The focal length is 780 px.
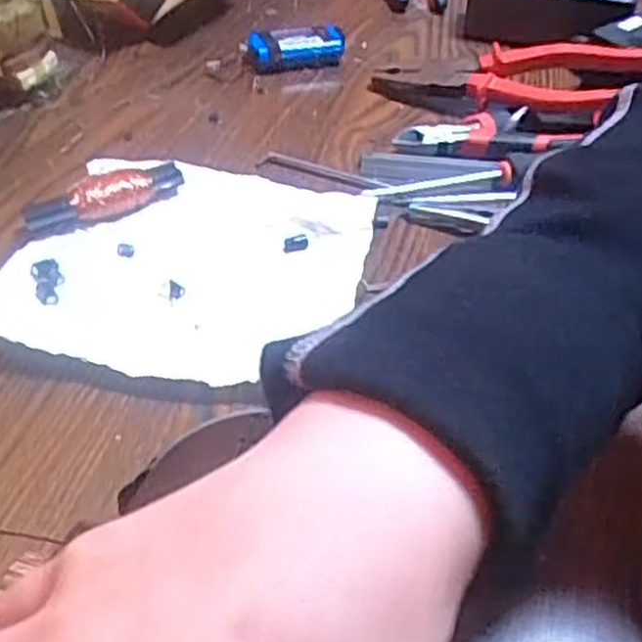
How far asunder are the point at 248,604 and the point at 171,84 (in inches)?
19.21

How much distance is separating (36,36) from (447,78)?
0.924ft

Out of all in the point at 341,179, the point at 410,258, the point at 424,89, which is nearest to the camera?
the point at 410,258

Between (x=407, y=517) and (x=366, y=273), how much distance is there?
0.290 metres

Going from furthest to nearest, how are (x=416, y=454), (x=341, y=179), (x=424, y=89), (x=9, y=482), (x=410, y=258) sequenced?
(x=424, y=89), (x=341, y=179), (x=410, y=258), (x=9, y=482), (x=416, y=454)

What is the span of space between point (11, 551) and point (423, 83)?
1.310ft

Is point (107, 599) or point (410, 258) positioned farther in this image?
point (410, 258)

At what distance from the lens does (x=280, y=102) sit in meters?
0.560

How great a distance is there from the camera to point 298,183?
0.494 metres

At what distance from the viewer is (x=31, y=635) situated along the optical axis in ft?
0.542

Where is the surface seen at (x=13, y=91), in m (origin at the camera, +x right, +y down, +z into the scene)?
(-0.208, -0.155, 0.532)

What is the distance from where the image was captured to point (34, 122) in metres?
0.535

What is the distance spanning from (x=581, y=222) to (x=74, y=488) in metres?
0.235

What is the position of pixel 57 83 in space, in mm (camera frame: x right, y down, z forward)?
(-189, -170, 562)

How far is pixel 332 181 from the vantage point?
1.606 feet

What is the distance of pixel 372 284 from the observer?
424 millimetres

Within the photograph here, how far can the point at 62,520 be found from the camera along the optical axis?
32.0 cm

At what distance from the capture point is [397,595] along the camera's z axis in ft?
0.473

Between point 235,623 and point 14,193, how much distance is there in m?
0.388

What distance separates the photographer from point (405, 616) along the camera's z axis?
0.474 ft

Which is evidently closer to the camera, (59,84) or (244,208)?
(244,208)

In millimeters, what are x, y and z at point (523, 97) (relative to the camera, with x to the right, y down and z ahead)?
(134, -148, 514)

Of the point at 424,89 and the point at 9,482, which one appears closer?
the point at 9,482
